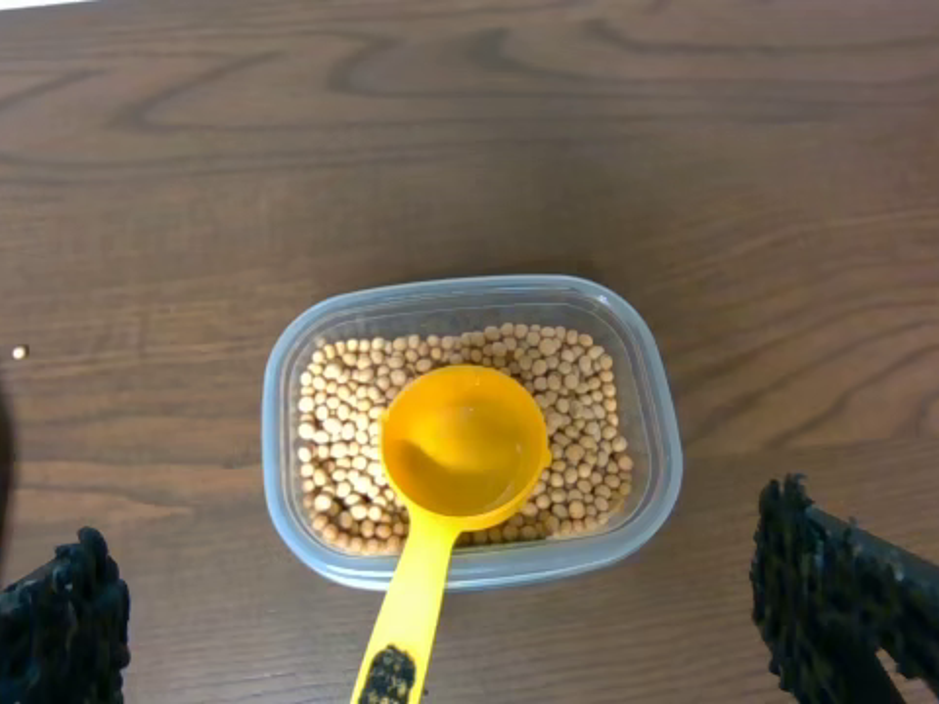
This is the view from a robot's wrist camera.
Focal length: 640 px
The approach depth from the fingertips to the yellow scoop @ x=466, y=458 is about 14cm.
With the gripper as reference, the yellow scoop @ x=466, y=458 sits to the right.
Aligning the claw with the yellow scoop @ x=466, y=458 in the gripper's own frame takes 2cm right and 7cm down.
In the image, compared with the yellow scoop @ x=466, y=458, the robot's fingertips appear lower.
